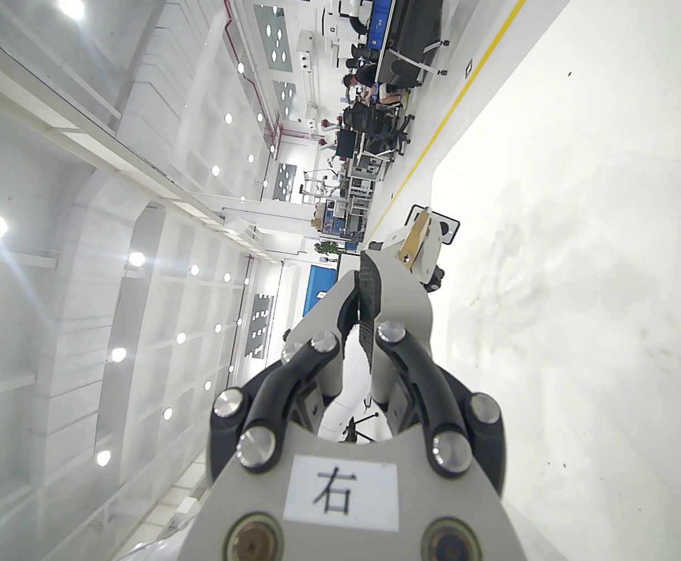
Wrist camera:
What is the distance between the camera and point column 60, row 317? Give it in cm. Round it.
259 centimetres
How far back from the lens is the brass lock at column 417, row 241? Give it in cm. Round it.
21 centimetres
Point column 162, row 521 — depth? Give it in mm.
3710 millimetres
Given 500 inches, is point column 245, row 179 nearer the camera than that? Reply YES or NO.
YES
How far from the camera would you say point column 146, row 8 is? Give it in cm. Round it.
265 centimetres
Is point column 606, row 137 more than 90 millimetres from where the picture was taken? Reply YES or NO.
YES
